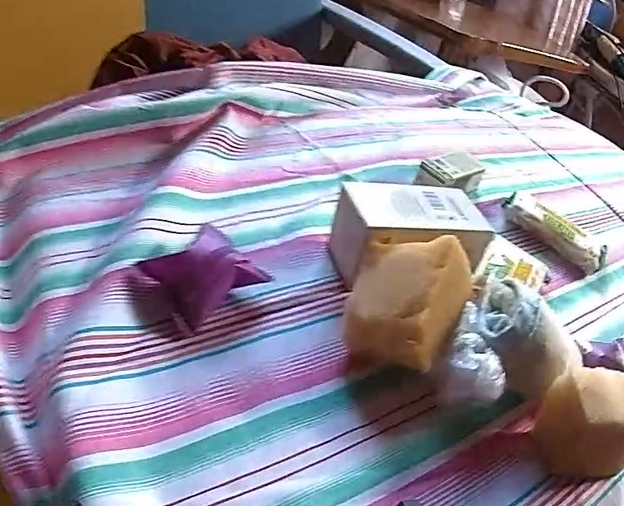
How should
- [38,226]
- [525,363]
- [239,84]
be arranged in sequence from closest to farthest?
[525,363] → [38,226] → [239,84]

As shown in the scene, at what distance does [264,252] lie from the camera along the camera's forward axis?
329 millimetres

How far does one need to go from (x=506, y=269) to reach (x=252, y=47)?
0.485 meters

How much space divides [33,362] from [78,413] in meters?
0.051

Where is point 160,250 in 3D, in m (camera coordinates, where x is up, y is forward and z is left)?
(0.003, 0.301, 0.091)

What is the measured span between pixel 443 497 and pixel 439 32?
38.11 inches

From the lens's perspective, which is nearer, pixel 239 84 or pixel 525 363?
pixel 525 363

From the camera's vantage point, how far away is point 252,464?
21.2 cm

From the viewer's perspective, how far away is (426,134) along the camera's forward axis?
0.526 meters

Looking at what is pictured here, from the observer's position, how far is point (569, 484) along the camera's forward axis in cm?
23.6

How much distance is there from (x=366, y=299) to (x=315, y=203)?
135 millimetres

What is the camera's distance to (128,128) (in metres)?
0.390

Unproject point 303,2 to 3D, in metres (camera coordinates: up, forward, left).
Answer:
(0.515, 0.944, 0.000)

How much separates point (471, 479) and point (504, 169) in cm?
37.3

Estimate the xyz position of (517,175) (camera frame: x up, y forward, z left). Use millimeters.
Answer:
(92, 512, -219)

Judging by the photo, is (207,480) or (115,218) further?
(115,218)

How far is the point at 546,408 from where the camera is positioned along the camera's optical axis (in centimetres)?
24.3

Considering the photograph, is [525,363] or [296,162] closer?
[525,363]

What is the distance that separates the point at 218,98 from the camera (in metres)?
0.423

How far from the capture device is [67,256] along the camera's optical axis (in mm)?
286

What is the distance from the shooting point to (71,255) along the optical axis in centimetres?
28.8

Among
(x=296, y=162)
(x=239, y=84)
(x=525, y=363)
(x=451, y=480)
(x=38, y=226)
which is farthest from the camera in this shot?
(x=239, y=84)

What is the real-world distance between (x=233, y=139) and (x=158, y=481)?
0.980 ft
